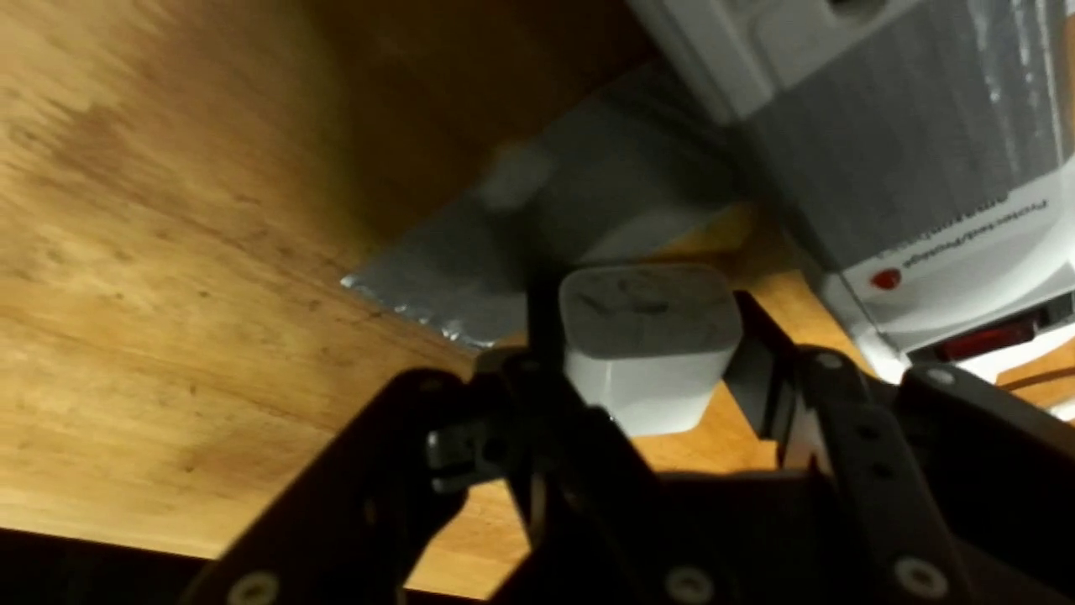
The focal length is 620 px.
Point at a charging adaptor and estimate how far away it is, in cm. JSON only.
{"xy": [638, 390], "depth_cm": 14.9}
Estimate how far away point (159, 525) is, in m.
0.274
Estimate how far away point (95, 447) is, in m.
0.212
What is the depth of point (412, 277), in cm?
15.7
